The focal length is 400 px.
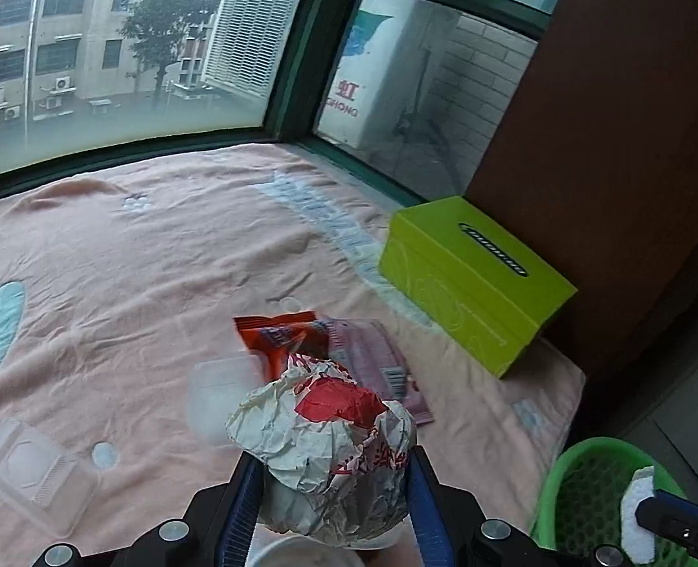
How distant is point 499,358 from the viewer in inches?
15.86

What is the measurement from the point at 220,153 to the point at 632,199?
25.59 inches

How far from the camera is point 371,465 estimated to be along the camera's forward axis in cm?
10.5

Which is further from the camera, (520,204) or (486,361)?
(520,204)

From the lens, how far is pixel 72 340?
0.910ft

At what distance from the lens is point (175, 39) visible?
54.4 cm

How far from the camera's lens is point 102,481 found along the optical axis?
0.20 meters

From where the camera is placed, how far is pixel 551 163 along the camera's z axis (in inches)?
17.72

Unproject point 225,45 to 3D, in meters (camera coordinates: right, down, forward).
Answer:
(-0.218, -0.458, 0.628)

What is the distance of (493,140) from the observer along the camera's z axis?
0.49 m

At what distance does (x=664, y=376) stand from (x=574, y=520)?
0.45 meters

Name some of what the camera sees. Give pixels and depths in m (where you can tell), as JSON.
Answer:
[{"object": "clear tray", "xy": [28, 473]}, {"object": "clear box", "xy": [215, 395]}, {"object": "pink towel", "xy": [73, 279], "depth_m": 0.336}, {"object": "green tissue box", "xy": [468, 279], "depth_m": 0.407}, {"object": "foam block", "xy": [636, 540], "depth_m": 0.152}, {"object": "basket", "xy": [585, 499], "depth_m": 0.362}]

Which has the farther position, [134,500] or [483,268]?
[483,268]

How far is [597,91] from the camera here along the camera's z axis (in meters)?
0.38

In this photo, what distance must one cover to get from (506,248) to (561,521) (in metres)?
0.35

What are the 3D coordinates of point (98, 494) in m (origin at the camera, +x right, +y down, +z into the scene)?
(-0.164, 0.130, 0.195)

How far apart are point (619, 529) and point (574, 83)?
1.805 feet

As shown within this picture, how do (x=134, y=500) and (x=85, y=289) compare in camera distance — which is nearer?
(x=134, y=500)
